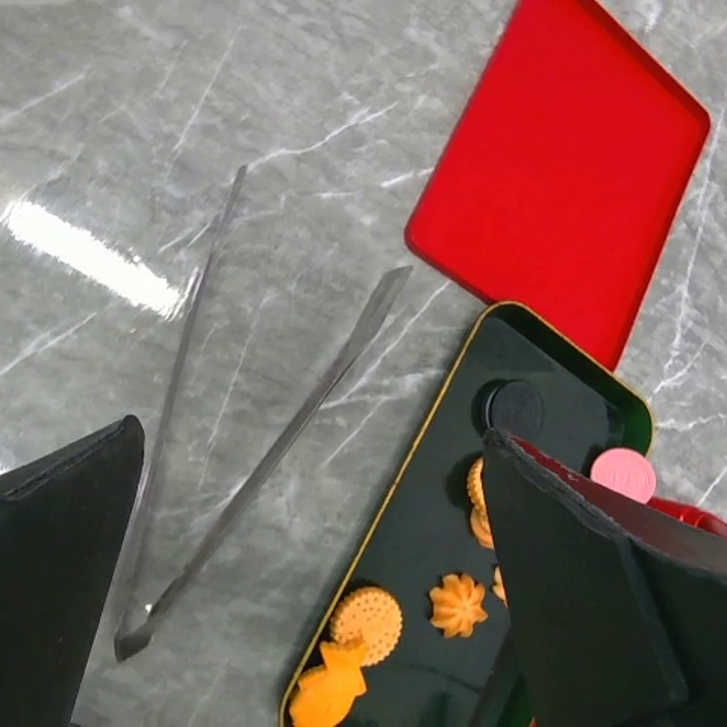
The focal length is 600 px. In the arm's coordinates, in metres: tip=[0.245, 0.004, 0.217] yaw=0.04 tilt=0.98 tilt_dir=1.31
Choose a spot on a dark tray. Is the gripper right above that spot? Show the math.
Dark tray: pixel (418, 541)
Going straight down, the gripper lands at: (184, 408)
Gap right in the picture: about 0.154 m
Gap up in the picture: about -0.089 m
Picture right, in the arm's axes = (cos(yaw), sin(yaw)) = (cos(0.04), sin(0.04)) = (0.999, 0.040)
Picture up, in the arm's axes = (-sin(yaw), cos(yaw)) = (-0.040, 0.999)
Move = gap right * picture right + gap up * picture up = 0.154 * (0.999, 0.040) + (-0.089) * (-0.040, 0.999) = (0.157, -0.083) m
New position = tip + move = (0.245, 0.004) + (0.157, -0.083) = (0.402, -0.079) m
Length of the move = sqrt(0.157^2 + (-0.083)^2) = 0.178 m
Lined up (within 0.02 m)? 0.178 >= 0.02, so no
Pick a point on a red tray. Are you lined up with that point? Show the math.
Red tray: pixel (546, 211)
Going straight down, the gripper lands at: (184, 408)
Gap right in the picture: about 0.257 m
Gap up in the picture: about 0.144 m
Picture right, in the arm's axes = (cos(yaw), sin(yaw)) = (cos(0.04), sin(0.04)) = (0.999, 0.040)
Picture up, in the arm's axes = (-sin(yaw), cos(yaw)) = (-0.040, 0.999)
Move = gap right * picture right + gap up * picture up = 0.257 * (0.999, 0.040) + 0.144 * (-0.040, 0.999) = (0.251, 0.154) m
New position = tip + move = (0.245, 0.004) + (0.251, 0.154) = (0.496, 0.158) m
Length of the move = sqrt(0.251^2 + 0.154^2) = 0.294 m
Lined up (within 0.02 m)? 0.294 >= 0.02, so no
